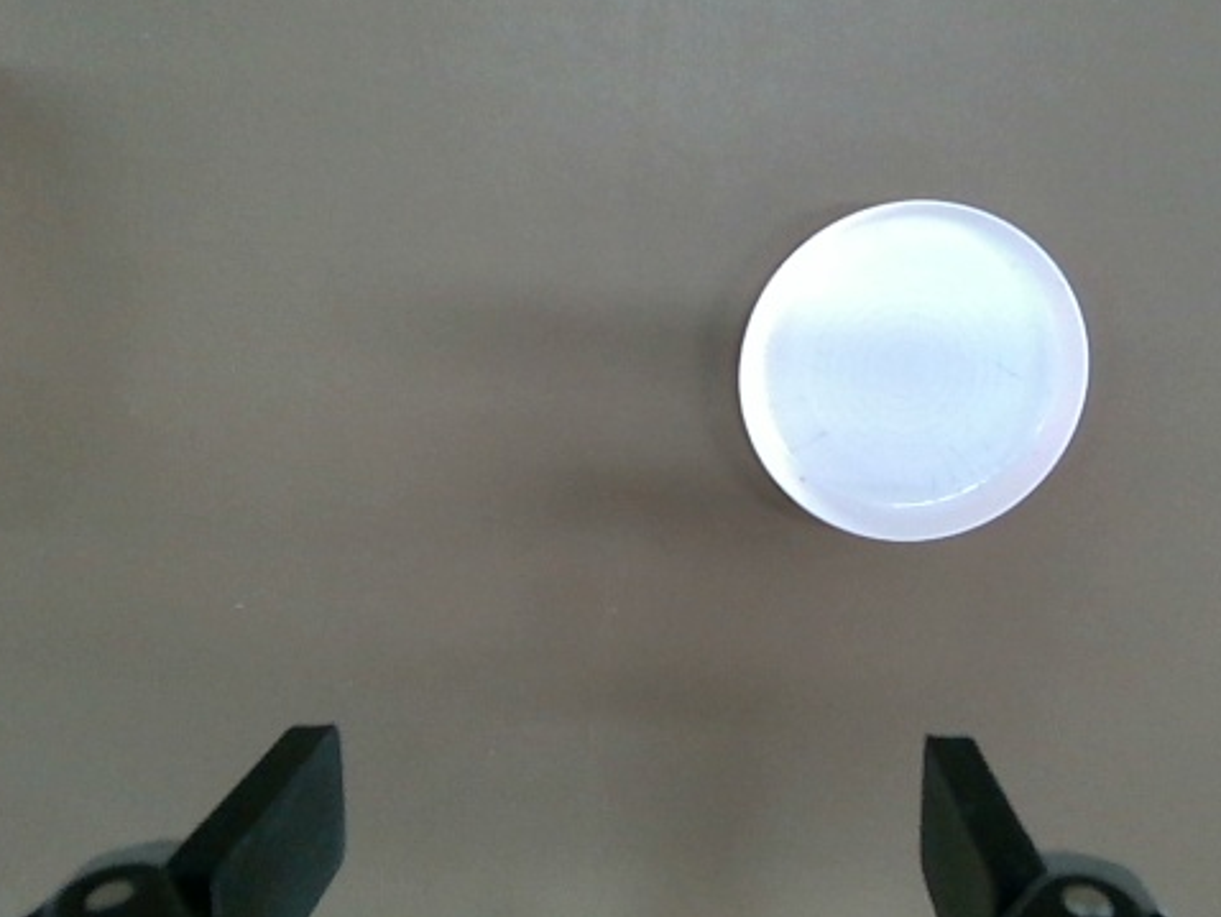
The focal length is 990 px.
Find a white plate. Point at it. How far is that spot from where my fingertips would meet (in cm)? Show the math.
Where the fingertips would meet: at (641, 757), depth: about 16.4 cm
White plate: at (913, 356), depth: about 53.5 cm
Forward = object depth - fingertip depth = 53.5 - 16.4 = 37.1 cm
Right of the fingertips: about 12.2 cm
Down from the fingertips: about -8.2 cm
Distance = sqrt(forward^2 + right^2 + down^2) = sqrt(37.1^2 + 12.2^2 + (-8.2)^2) = 39.9 cm
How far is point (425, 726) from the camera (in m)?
0.586
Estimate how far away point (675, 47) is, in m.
0.505
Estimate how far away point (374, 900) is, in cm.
61.2
